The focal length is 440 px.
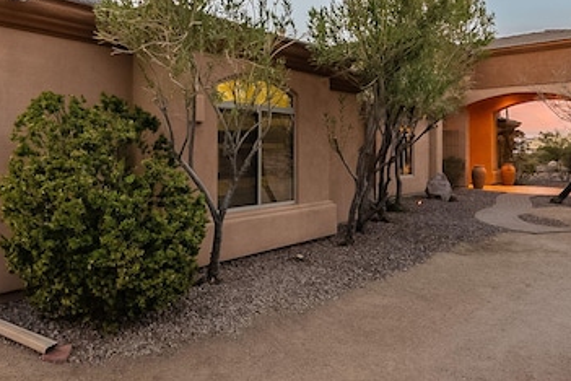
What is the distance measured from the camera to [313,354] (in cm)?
416

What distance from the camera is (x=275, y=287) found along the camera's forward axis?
5.83m

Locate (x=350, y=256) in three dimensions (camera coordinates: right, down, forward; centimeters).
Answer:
(100, 104, 762)

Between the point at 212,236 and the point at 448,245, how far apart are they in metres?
4.67

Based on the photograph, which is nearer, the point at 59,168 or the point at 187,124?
the point at 59,168

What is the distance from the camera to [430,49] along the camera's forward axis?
295 inches

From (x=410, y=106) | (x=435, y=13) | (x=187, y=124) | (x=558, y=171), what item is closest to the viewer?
(x=187, y=124)

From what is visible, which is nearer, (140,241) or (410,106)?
(140,241)

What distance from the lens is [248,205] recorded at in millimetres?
7255

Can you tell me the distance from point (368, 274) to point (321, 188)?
90.4 inches

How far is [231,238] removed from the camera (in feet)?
22.1

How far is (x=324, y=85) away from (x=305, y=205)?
2.34 metres

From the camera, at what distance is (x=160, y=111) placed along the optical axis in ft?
18.0

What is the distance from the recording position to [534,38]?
58.5ft

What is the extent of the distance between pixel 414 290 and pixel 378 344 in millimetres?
1847

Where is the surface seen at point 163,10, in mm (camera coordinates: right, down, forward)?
(-1310, -1925, 4381)

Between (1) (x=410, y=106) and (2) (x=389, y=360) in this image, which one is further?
(1) (x=410, y=106)

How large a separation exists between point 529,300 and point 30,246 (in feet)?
18.6

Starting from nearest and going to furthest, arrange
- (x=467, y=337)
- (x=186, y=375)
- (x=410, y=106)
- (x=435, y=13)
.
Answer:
(x=186, y=375) → (x=467, y=337) → (x=435, y=13) → (x=410, y=106)

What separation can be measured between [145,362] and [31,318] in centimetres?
162

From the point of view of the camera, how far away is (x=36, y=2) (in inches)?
175

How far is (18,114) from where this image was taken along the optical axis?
4.69 meters

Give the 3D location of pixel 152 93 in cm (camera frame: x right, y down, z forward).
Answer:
(-173, -125, 537)
